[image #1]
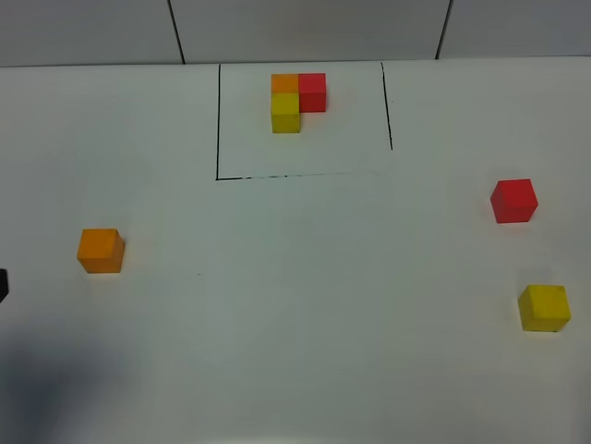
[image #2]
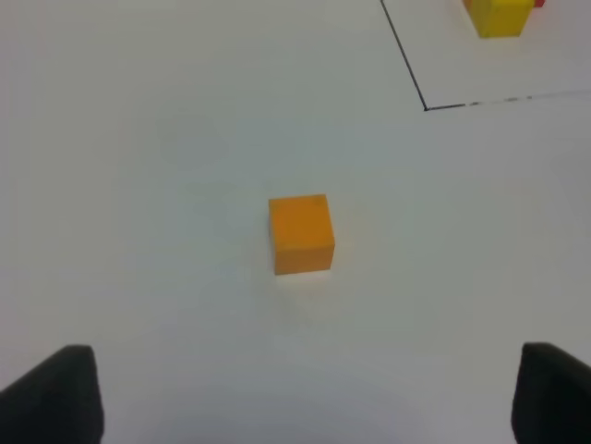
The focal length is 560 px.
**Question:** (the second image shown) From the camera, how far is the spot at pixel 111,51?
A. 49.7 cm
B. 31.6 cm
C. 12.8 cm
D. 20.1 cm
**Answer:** A

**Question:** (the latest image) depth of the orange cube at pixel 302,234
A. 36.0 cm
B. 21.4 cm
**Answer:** A

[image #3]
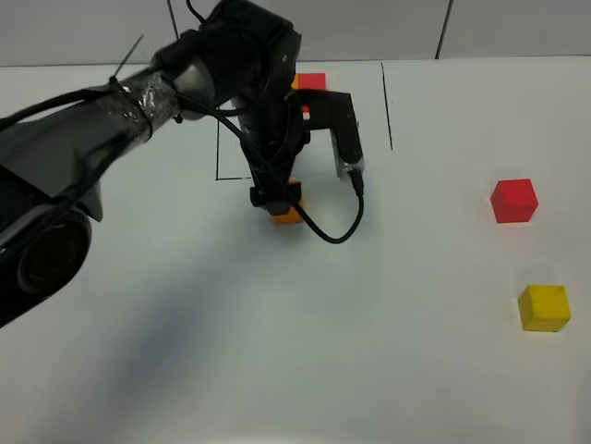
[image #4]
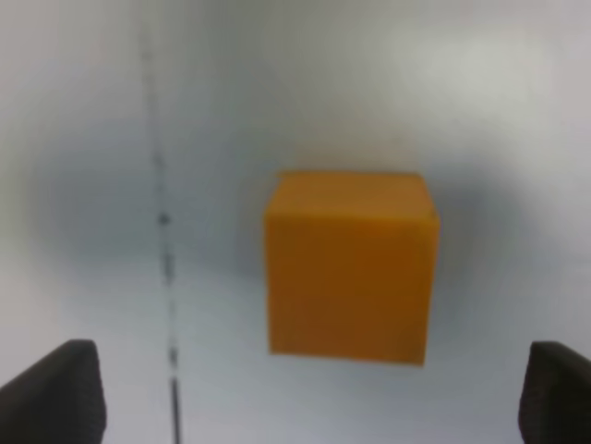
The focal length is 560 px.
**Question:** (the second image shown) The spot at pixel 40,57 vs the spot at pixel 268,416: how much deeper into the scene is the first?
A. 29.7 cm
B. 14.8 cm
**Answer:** B

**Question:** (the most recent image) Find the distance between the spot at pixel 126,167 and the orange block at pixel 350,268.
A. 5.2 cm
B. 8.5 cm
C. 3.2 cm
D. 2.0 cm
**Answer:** B

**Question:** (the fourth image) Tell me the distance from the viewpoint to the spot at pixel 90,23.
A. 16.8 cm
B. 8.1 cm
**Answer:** A

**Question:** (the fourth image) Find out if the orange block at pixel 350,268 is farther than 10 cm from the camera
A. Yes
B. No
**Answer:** A

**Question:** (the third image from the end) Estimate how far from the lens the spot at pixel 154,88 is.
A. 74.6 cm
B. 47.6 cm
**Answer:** B

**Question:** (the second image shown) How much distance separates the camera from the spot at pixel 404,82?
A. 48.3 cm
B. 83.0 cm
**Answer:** A

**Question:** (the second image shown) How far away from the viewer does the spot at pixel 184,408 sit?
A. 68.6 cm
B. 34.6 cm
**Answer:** B

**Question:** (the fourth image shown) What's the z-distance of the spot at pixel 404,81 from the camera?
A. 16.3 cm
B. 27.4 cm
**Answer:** A

